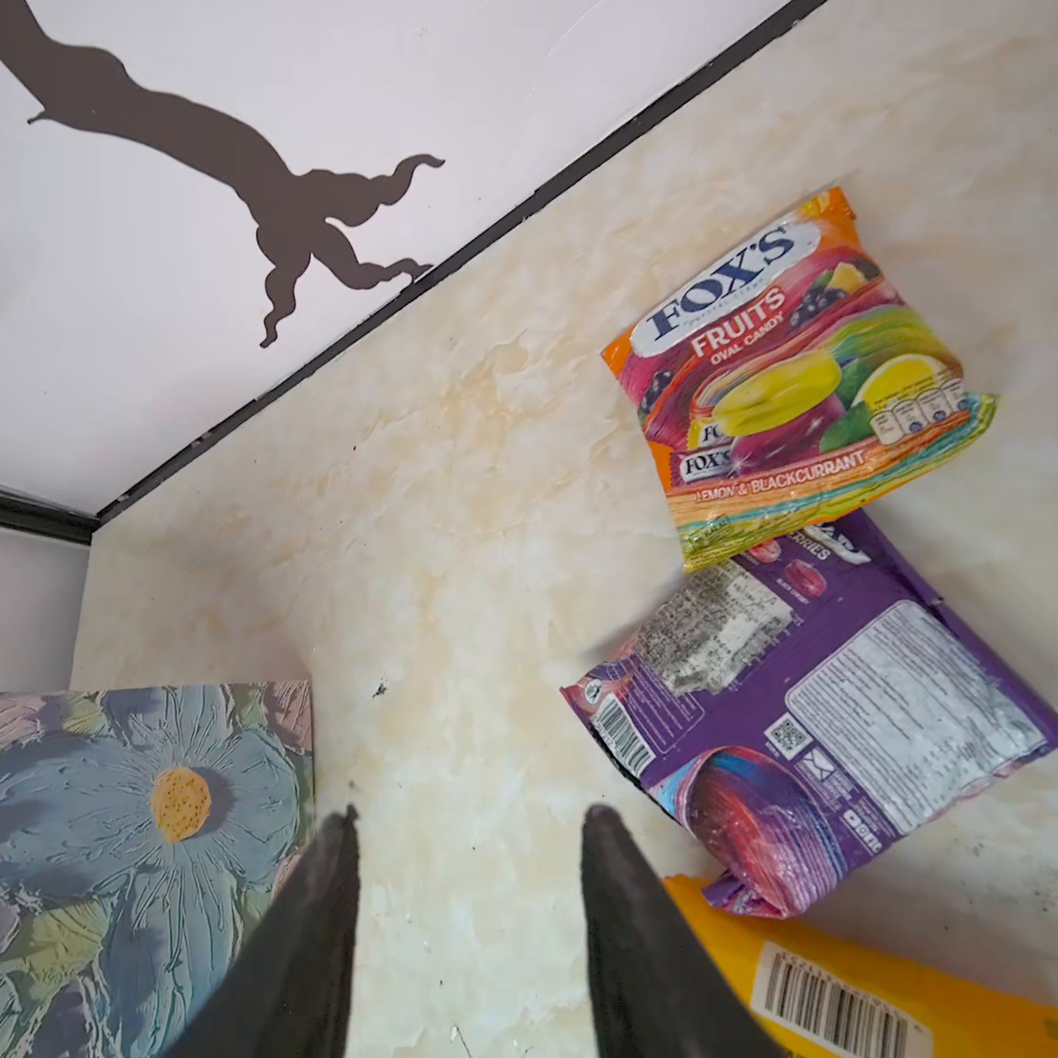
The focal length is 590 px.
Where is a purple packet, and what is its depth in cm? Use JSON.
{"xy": [803, 707], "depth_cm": 22.5}
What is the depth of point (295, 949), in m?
0.067
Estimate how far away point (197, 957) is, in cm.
30.4
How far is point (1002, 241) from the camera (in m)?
0.257
